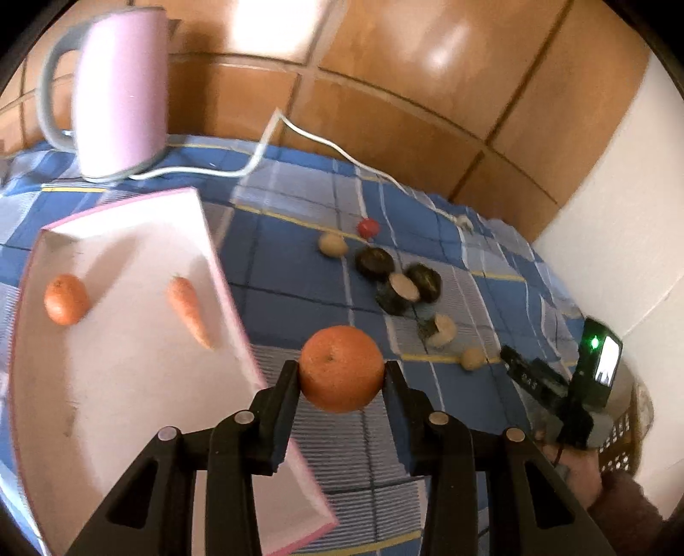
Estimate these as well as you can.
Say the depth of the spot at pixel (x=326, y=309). 9.2 inches
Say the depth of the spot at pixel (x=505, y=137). 16.1 inches
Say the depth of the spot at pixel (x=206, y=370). 6.1 inches
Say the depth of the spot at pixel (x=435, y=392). 8.5 inches
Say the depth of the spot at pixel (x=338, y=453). 6.2 inches
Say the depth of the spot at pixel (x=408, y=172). 19.2 inches
